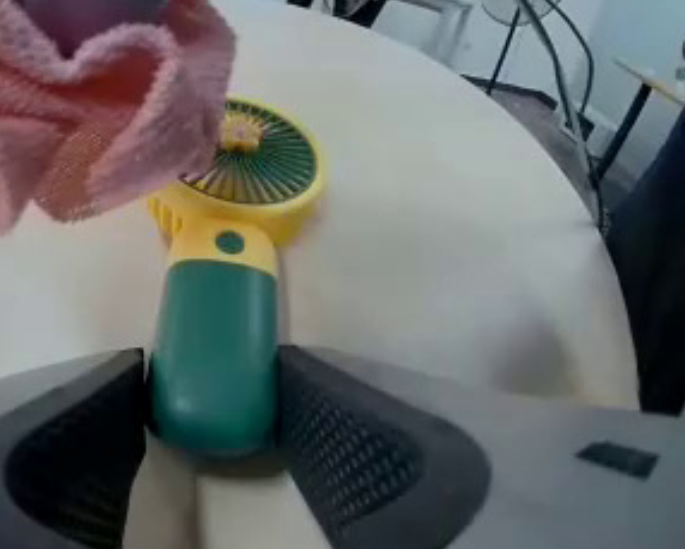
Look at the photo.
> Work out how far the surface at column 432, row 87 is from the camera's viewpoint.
383mm
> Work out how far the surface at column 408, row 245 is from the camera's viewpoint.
200mm
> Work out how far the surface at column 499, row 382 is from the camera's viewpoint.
164mm
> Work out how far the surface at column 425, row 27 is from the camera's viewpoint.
2292mm
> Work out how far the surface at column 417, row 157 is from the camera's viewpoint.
264mm
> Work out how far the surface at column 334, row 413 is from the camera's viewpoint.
78mm
